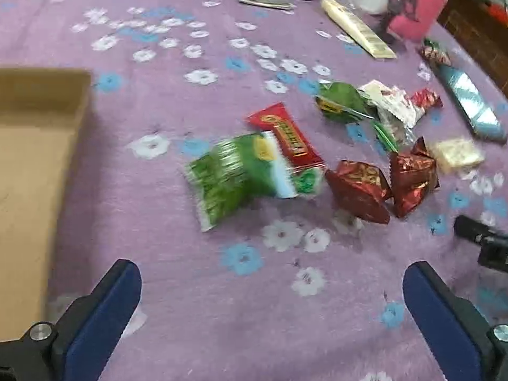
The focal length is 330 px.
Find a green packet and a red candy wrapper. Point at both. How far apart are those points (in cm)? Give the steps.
Green packet: pixel (243, 168), depth: about 18.2 cm
Red candy wrapper: pixel (361, 187), depth: about 20.0 cm
Difference in the image plane: about 7.3 cm
Depth difference = 20.0 - 18.2 = 1.8 cm
Straight-line distance = sqrt(difference in the image plane^2 + depth difference^2) = sqrt(7.3^2 + 1.8^2) = 7.5 cm
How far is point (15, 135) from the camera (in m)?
0.180
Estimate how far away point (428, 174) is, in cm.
22.7
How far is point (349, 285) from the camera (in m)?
0.187
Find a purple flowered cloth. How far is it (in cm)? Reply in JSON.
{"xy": [269, 362], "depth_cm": 14.6}
